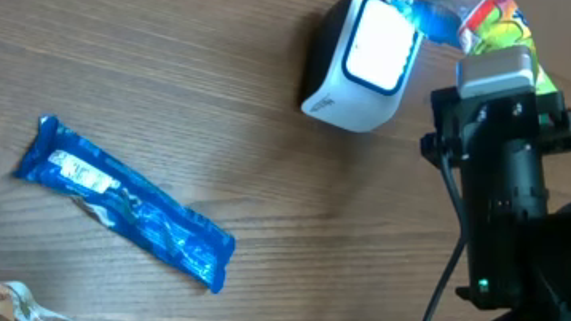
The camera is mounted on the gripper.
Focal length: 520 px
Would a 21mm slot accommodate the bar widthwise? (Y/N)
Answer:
N
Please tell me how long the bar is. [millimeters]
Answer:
approx. 188mm
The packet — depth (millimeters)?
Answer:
approx. 364mm
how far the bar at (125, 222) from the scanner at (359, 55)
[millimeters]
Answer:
approx. 268mm
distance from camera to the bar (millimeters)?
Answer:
approx. 432mm
